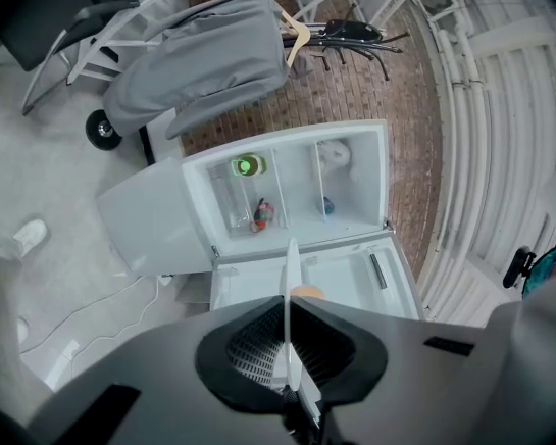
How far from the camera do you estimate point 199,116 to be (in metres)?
0.545

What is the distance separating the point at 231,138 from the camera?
3.226 ft

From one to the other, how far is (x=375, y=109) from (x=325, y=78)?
1.408 ft

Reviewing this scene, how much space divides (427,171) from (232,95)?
62.60 inches

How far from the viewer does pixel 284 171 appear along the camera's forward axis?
951mm

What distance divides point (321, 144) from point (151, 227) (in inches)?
36.03

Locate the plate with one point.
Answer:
(291,277)

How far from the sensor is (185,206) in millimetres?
547

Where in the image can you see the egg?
(310, 292)

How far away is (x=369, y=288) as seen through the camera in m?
0.457

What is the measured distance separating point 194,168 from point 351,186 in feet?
2.622

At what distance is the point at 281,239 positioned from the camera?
72.8 cm

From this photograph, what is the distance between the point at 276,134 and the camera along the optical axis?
49.5cm

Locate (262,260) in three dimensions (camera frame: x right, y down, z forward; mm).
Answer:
(-62, 154, 609)

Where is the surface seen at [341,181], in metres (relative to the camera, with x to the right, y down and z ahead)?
(0.411, -0.271, 0.934)

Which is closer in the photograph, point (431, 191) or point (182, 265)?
point (182, 265)

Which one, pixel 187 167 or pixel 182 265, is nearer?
pixel 187 167

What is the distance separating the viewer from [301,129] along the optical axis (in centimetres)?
48.4

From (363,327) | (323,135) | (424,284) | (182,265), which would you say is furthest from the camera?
(424,284)
